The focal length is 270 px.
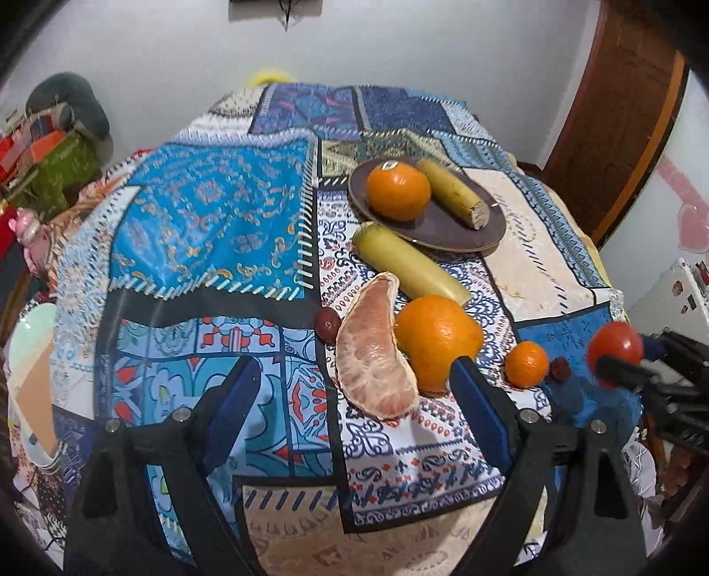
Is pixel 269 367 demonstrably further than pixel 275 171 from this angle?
No

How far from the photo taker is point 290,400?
15.9 centimetres

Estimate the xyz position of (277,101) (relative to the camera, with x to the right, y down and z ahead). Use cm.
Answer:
(-14.7, -34.7, 41.3)

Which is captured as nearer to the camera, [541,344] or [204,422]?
[204,422]

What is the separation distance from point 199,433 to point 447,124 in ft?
2.094

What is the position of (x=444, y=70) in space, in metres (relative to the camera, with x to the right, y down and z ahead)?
(0.485, -1.173, 1.081)

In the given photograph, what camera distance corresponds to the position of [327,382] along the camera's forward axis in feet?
0.563

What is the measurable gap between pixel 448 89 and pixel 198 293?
1.634 m

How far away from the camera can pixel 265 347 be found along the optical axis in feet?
0.576

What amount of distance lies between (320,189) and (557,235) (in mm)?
355

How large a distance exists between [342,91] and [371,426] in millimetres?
654

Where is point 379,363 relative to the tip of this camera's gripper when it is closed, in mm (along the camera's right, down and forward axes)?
(14, 12, 30)

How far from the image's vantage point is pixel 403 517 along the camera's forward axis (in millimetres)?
115

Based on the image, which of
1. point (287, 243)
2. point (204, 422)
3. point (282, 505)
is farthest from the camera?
point (287, 243)

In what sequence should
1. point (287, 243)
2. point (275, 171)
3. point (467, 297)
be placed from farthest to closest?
point (275, 171), point (287, 243), point (467, 297)

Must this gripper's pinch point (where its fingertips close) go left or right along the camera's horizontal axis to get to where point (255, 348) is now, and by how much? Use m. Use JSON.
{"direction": "left", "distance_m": 0.067}

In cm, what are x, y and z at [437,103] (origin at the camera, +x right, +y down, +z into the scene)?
(19.7, -44.0, 53.0)

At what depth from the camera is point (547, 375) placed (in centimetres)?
18.5

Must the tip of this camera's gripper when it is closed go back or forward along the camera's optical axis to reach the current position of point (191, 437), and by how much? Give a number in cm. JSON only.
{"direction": "back", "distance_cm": 7.2}

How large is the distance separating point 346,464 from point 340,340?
0.270 ft

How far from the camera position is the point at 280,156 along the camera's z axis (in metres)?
0.338

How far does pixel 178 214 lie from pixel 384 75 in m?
1.343

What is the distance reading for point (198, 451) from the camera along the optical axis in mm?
56

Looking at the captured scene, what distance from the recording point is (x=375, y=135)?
1.426 ft

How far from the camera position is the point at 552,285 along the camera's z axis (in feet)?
0.854

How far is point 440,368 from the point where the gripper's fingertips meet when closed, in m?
0.053
